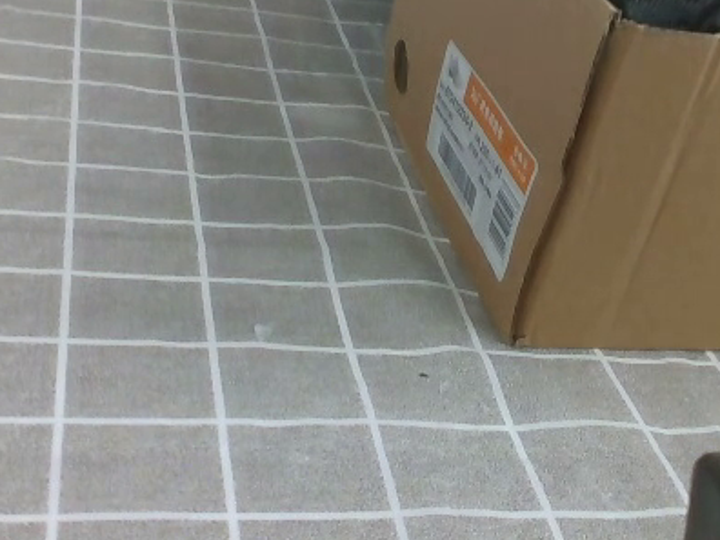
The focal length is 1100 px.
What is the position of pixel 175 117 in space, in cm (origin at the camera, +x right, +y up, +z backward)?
(-8.4, 7.0, -50.7)

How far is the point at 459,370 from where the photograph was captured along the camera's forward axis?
0.386 metres

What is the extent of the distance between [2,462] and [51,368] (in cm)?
4.4

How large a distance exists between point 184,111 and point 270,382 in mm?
194

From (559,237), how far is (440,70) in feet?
0.405

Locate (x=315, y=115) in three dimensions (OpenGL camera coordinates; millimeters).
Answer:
(-21, 75, -535)

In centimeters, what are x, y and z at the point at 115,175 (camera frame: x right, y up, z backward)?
(-10.0, 3.9, -45.3)

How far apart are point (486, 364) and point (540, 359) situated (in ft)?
0.075

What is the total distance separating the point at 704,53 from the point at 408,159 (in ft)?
0.624

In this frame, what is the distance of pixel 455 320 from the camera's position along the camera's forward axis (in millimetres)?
410

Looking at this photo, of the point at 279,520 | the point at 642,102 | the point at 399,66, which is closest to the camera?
the point at 279,520

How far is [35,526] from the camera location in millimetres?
295

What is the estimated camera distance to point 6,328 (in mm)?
361

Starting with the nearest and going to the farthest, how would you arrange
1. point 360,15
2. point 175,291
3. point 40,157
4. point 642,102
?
1. point 642,102
2. point 175,291
3. point 40,157
4. point 360,15

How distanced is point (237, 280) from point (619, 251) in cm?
13.8

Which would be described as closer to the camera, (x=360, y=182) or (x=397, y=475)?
(x=397, y=475)

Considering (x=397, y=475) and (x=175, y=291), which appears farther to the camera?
(x=175, y=291)

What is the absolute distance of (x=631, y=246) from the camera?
38.5 cm

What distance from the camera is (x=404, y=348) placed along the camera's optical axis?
0.391 m

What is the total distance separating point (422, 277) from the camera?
432 mm

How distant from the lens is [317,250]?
0.435 metres

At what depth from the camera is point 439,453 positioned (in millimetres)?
347

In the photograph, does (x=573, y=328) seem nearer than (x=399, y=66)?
Yes
